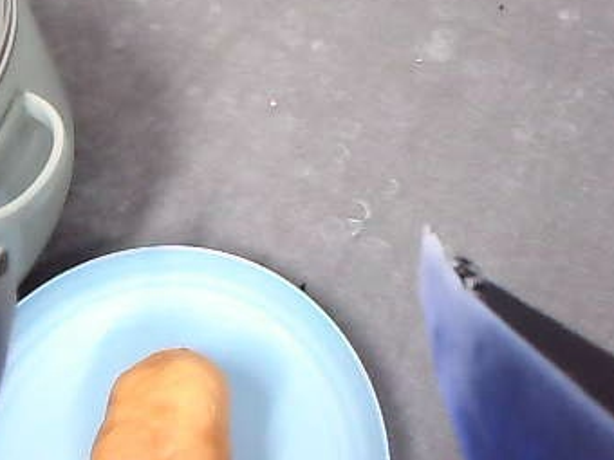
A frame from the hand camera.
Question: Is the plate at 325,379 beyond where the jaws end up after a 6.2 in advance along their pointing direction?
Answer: Yes.

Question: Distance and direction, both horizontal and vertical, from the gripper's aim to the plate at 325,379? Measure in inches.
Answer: Right 1.9 in, then down 7.2 in.

